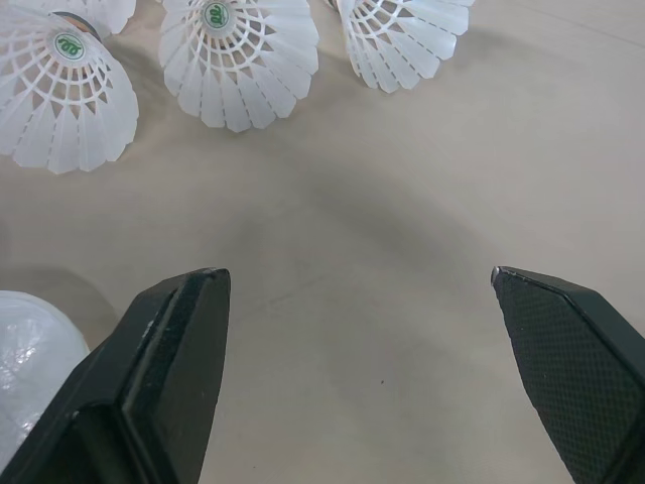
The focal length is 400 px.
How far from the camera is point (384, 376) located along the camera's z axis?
0.106 metres

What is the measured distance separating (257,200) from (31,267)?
0.080m

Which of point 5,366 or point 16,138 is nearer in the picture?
point 5,366

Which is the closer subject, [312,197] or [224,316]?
[224,316]

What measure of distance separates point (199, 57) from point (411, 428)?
169 millimetres

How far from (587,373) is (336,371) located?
6.2 centimetres

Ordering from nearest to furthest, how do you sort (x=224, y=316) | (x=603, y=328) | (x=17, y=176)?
1. (x=603, y=328)
2. (x=224, y=316)
3. (x=17, y=176)

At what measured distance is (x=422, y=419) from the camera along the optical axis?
0.302ft

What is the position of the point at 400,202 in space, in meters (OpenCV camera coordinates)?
(0.030, -0.016, 0.155)

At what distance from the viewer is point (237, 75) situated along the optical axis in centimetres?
17.6

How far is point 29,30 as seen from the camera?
0.168m

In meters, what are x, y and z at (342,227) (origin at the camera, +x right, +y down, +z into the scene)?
(0.006, -0.006, 0.149)

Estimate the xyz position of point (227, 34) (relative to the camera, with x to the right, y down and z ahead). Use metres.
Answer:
(-0.046, -0.098, 0.183)

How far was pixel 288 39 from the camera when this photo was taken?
184mm

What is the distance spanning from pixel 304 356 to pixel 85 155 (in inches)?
4.71

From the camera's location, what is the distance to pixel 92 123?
6.22 inches

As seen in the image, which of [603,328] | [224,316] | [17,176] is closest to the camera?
[603,328]

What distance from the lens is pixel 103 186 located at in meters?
0.152

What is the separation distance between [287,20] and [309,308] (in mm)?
143

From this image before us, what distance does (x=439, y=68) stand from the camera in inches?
7.34

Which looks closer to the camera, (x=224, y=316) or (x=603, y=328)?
(x=603, y=328)

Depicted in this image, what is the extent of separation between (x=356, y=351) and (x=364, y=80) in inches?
4.98

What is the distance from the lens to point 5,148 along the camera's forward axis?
0.150 m
